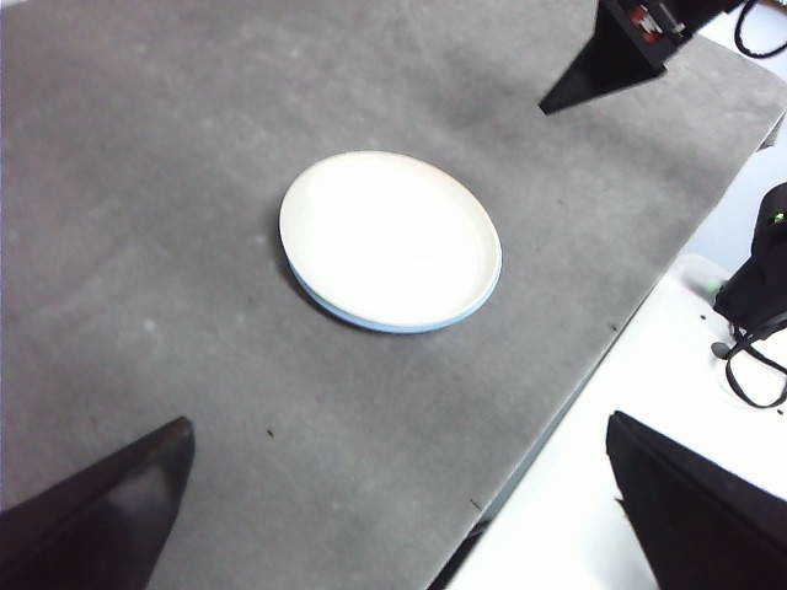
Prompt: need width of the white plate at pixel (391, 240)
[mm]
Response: The estimated width of the white plate at pixel (391, 240) is 202 millimetres.

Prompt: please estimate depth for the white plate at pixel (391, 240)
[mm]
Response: The white plate at pixel (391, 240) appears at a camera distance of 528 millimetres.

